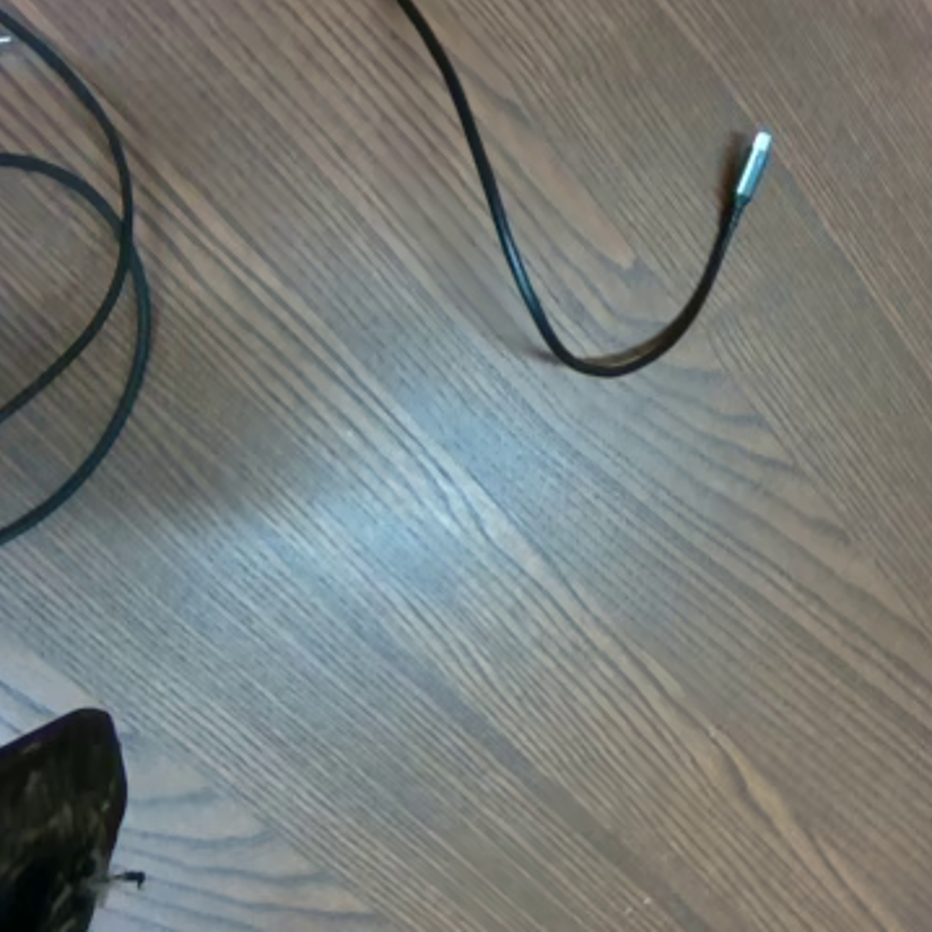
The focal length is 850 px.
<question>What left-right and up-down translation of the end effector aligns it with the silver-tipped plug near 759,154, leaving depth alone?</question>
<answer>The offset is 9.7 cm to the right and 3.1 cm up.</answer>
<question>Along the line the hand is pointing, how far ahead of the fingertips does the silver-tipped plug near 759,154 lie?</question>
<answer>That'd be 33.3 cm.</answer>
